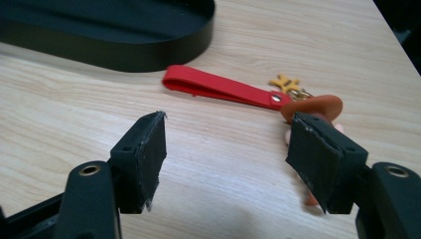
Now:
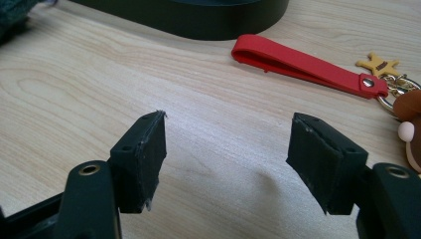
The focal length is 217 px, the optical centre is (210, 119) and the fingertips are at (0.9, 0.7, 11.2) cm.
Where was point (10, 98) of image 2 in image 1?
out of view
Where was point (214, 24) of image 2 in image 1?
[145, 58]
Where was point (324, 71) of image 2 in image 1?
[242, 91]
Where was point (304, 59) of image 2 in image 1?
[225, 82]
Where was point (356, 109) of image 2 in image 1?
[269, 119]
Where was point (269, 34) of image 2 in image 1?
[196, 63]
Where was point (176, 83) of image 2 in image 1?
[111, 113]
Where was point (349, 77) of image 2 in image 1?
[261, 94]
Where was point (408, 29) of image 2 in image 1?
[307, 53]
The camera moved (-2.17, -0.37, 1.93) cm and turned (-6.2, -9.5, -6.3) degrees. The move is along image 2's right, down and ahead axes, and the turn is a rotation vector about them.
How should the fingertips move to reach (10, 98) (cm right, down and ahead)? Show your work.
In image 1: out of view, so can't triangulate
Estimated depth ≈ 14.4 cm
Right of the camera = (x - centre x) × depth / focal length = (10 - 210) × 14.4 / 217 = -13.3 cm
Down from the camera = (y - centre y) × depth / focal length = (98 - 119) × 14.4 / 217 = -1.4 cm
Offset = (right, down, depth) - fingertips = (-13.3, -1.4, 14.4) - (0.9, 0.7, 11.2) = (-14.2, -2.1, 3.2) cm
Between the fingers? no
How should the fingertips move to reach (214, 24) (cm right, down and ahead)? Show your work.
In image 1: (145, 58)
Lens distortion: small
With the camera's turn undone = (145, 58) rotated by (6.2, 9.5, 6.3) degrees = (189, 29)
Disparity in x = 189 - 214 = -25 px
Pixels from centre = 189 - 210 = -21 px
Depth = (focal length × move right - pixels from centre × move ahead) / disparity = (217 × (-2.17) - (-21) × 1.93) / (-25) = (-470.89 - (-40.53)) / (-25) = -430.36 / (-25) = 17.2 cm
Right of the camera = (x - centre x) × depth / focal length = (214 - 210) × 17.2 / 217 = 0.3 cm
Down from the camera = (y - centre y) × depth / focal length = (24 - 119) × 17.2 / 217 = -7.5 cm
Offset = (right, down, depth) - fingertips = (0.3, -7.5, 17.2) - (0.9, 0.7, 11.2) = (-0.6, -8.2, 6.0) cm
Between the fingers? no
